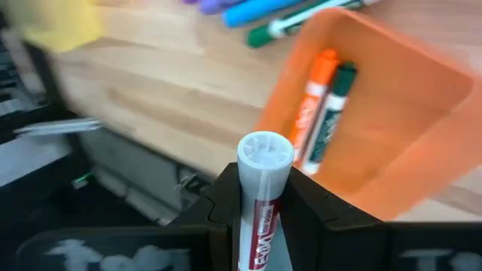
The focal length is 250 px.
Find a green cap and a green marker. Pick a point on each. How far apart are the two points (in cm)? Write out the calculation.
Green cap: at (345, 75), depth ≈ 20.0 cm
Green marker: at (325, 128), depth ≈ 22.9 cm
Difference in the image plane ≈ 4.3 cm
Depth difference = 22.9 − 20.0 = 2.9 cm
Straight-line distance = √(difference in the image plane² + depth difference²) = √(4.3² + 2.9²) = 5.2 cm
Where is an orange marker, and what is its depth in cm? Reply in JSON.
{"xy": [327, 60], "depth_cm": 20.6}
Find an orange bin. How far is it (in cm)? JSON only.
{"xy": [405, 146], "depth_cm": 21.4}
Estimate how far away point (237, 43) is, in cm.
25.7
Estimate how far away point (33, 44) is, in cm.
49.4
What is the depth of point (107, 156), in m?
0.60
